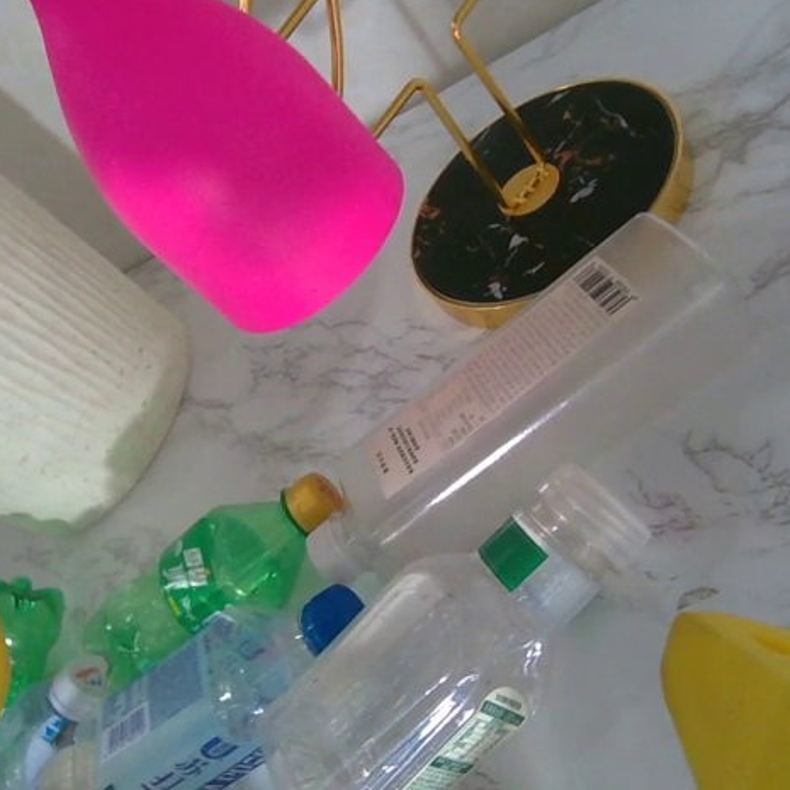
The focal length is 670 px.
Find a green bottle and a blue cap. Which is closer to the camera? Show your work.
Green bottle: pixel (238, 556), depth ≈ 32.7 cm
Blue cap: pixel (333, 610), depth ≈ 28.7 cm
Comparison: 28.7 < 32.7
Closer: blue cap
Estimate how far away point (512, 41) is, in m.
0.477
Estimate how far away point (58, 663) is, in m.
0.450
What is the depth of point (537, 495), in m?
0.244
